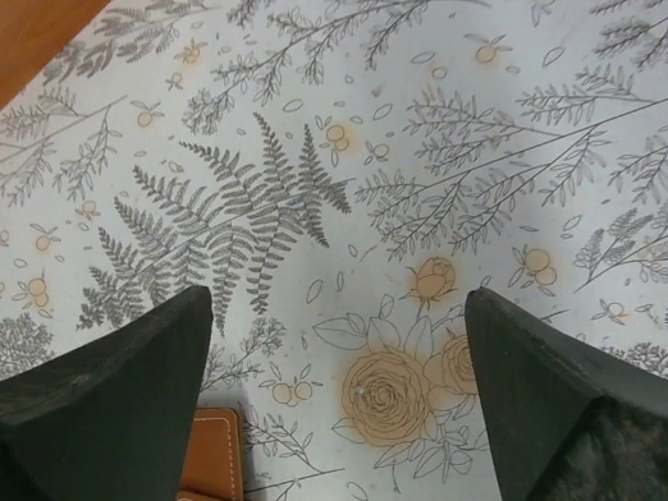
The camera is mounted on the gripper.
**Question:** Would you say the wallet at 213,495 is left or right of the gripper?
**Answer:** Left, I think.

